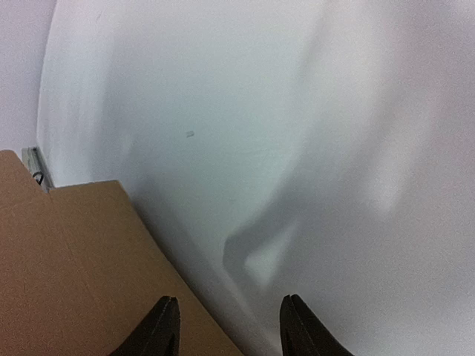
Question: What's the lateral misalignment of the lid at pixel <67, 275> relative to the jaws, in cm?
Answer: left: 7.4

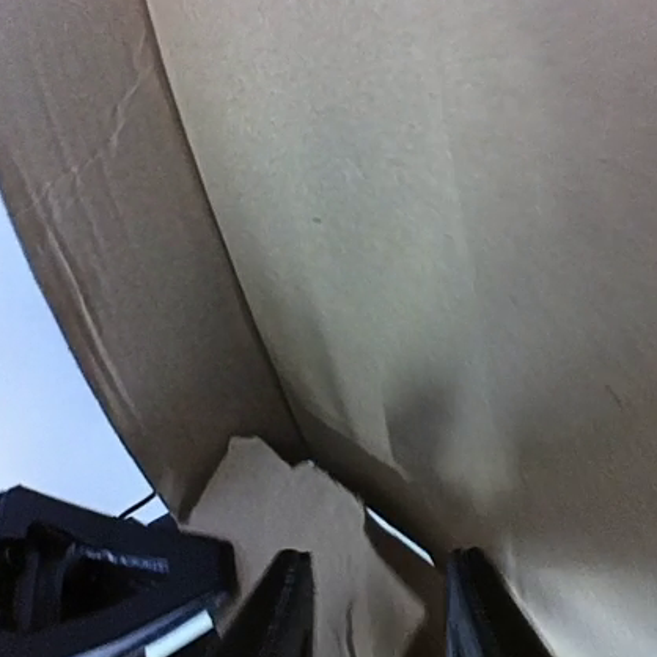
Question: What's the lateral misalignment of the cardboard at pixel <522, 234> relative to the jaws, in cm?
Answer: right: 1.6

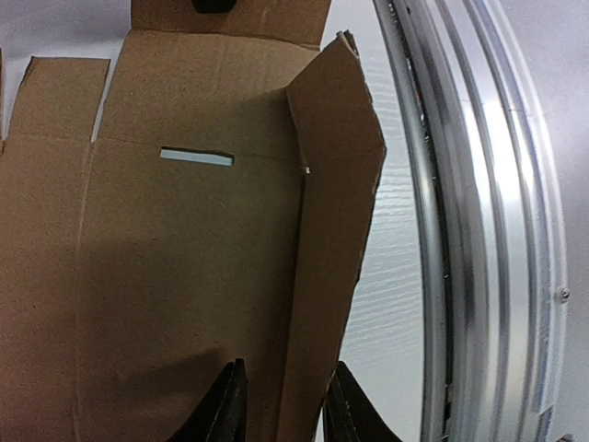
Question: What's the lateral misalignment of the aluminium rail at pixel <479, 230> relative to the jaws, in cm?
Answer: right: 9.9

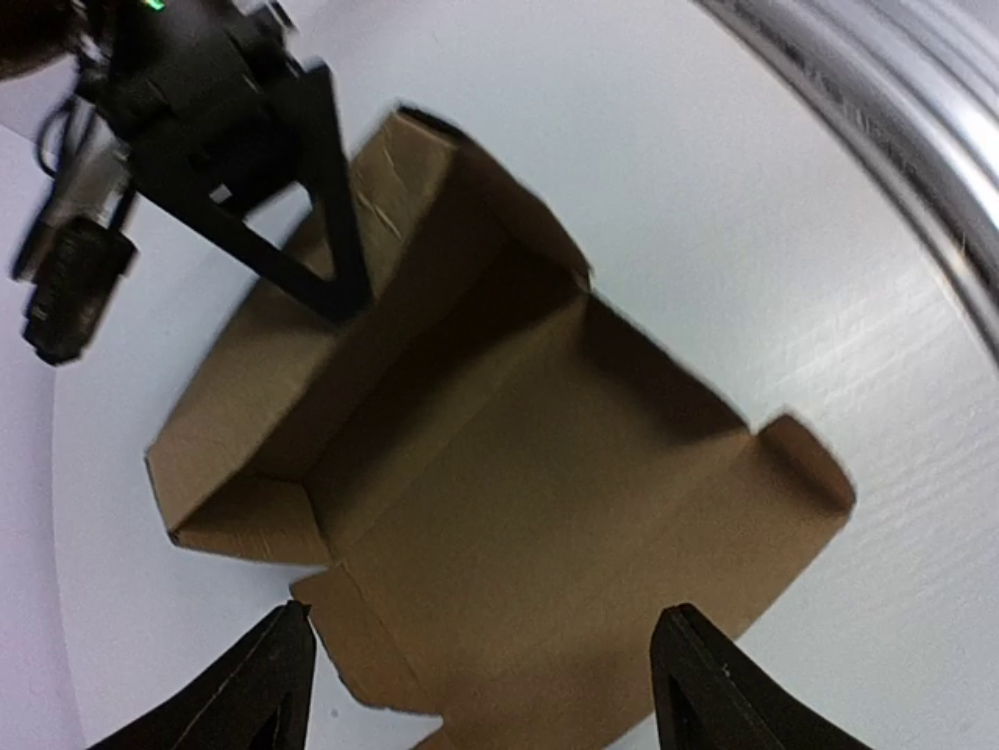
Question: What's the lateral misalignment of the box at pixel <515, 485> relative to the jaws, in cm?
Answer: right: 1.3

